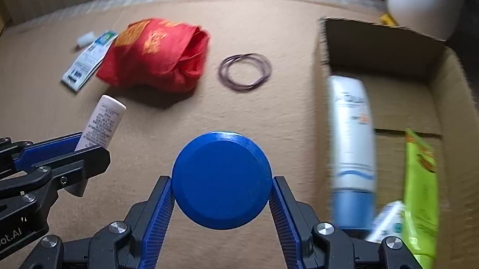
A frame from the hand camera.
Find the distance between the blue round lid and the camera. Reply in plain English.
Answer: The blue round lid is at a depth of 0.112 m.
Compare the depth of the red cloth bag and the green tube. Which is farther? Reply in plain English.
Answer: Between the red cloth bag and the green tube, the one lying at greater depth is the red cloth bag.
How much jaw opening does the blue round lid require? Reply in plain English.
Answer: The blue round lid is approximately 0.048 m in width.
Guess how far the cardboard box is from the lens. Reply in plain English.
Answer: By my estimate, the cardboard box is 0.221 m from the camera.
